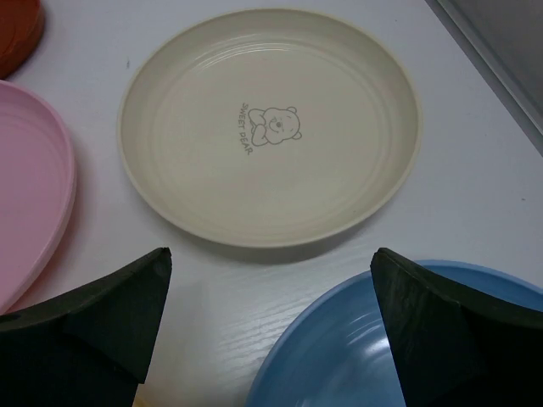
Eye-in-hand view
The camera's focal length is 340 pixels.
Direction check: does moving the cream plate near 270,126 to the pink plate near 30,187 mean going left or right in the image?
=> left
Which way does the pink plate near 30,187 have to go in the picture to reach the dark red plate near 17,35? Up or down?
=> up
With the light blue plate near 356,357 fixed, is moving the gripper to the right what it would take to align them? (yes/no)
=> yes
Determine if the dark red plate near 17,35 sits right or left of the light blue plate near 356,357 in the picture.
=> left
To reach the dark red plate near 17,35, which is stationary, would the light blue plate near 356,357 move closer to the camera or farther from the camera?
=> farther
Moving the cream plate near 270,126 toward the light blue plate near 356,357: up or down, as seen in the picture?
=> down
